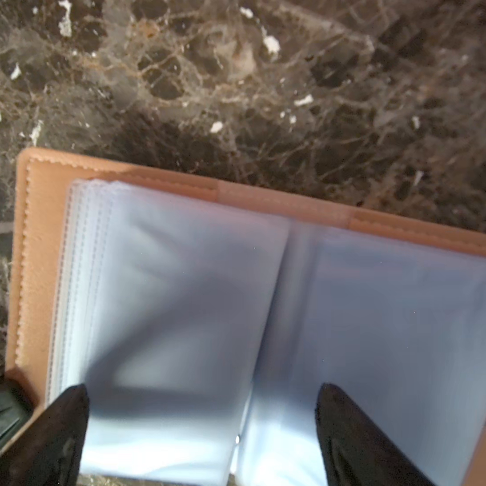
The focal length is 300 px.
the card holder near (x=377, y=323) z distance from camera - 0.083m
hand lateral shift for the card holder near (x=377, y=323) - right by 0.050m
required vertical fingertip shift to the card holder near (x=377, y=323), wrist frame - up by 0.029m
